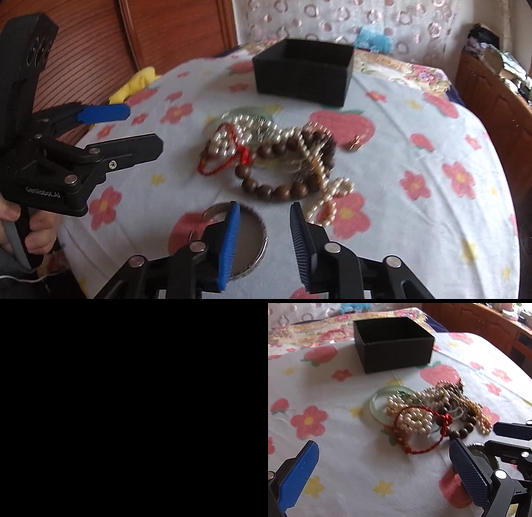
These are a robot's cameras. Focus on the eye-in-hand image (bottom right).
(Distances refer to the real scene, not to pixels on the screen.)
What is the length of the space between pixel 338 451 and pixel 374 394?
0.100 m

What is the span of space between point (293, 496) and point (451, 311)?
78.93 inches

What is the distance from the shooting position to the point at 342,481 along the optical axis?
0.148 m

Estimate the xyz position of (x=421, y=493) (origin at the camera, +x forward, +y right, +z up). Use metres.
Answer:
(0.149, 0.023, -0.086)

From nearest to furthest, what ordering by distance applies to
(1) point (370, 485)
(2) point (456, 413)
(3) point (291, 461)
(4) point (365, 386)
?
(3) point (291, 461)
(1) point (370, 485)
(2) point (456, 413)
(4) point (365, 386)

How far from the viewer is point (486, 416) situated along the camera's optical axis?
0.224 m

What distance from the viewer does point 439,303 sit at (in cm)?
166.9

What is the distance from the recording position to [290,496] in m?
0.060

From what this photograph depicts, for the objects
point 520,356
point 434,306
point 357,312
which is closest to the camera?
point 520,356

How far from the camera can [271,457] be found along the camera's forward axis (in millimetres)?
147

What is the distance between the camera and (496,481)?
0.211 ft

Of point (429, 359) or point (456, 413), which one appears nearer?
point (456, 413)

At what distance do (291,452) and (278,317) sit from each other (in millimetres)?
2145

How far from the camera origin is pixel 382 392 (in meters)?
0.239

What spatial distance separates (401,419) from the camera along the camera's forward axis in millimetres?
192

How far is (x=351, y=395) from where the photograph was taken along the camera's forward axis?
229 millimetres

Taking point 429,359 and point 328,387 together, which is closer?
point 328,387

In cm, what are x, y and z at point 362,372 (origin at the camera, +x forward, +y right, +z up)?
(26.8, -6.4, 6.5)

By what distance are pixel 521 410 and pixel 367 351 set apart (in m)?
0.293

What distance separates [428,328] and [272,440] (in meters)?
1.240

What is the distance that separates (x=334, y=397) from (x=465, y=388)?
21.4 centimetres

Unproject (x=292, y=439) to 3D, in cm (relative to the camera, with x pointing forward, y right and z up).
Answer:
(17.0, -13.4, -4.0)

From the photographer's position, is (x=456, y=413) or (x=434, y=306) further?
(x=434, y=306)
